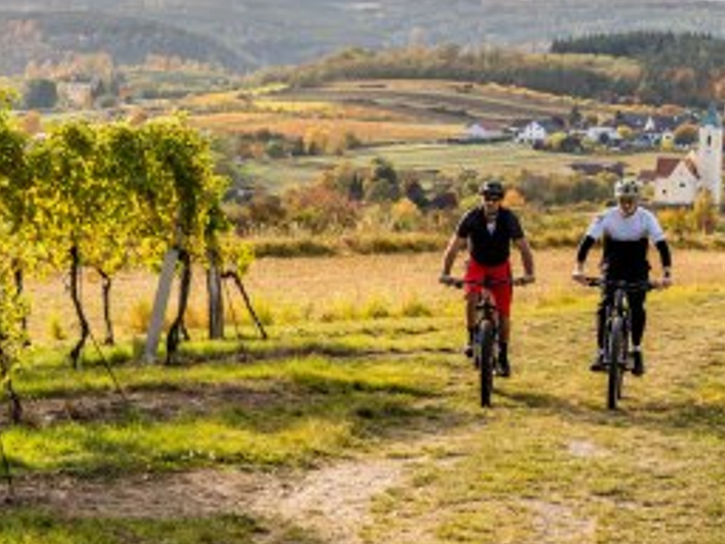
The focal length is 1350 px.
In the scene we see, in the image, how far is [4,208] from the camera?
18.3 metres

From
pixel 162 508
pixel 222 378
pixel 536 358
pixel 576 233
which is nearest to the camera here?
pixel 162 508

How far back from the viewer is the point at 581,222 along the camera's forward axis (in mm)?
62354

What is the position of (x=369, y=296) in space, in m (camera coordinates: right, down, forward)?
(0.15, 0.55, 31.57)

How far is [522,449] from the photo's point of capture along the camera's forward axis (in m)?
13.9

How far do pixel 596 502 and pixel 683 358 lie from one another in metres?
10.3

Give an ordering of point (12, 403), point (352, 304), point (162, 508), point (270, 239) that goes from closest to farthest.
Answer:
point (162, 508) < point (12, 403) < point (352, 304) < point (270, 239)

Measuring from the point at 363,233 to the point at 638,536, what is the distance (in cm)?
3685

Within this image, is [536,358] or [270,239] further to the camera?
[270,239]

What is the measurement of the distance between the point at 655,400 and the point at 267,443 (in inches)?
228

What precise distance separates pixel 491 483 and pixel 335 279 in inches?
1029

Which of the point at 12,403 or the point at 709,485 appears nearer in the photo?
the point at 709,485

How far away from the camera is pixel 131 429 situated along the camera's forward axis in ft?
46.1

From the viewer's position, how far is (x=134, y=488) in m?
11.8

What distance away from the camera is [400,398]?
56.2 ft

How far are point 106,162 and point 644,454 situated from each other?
9828 mm

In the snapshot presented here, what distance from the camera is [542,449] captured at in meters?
13.9

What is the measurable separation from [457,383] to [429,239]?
29.1 meters

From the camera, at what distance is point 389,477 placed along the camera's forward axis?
41.6ft

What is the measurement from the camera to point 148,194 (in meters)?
20.6

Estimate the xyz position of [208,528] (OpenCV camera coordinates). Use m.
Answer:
(-1.17, 1.93, 10.30)

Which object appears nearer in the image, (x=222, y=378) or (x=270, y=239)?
(x=222, y=378)

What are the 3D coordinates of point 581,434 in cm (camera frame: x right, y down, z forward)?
(236, 174, 1475)
